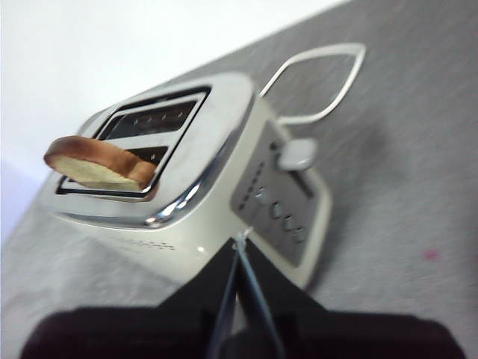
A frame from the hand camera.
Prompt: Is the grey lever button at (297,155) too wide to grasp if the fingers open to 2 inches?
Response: nope

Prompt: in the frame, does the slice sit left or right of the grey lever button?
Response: left

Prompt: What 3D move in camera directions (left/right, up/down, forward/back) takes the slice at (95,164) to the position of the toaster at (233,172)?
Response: right by 3.6 inches; down by 0.2 inches; forward by 0.4 inches

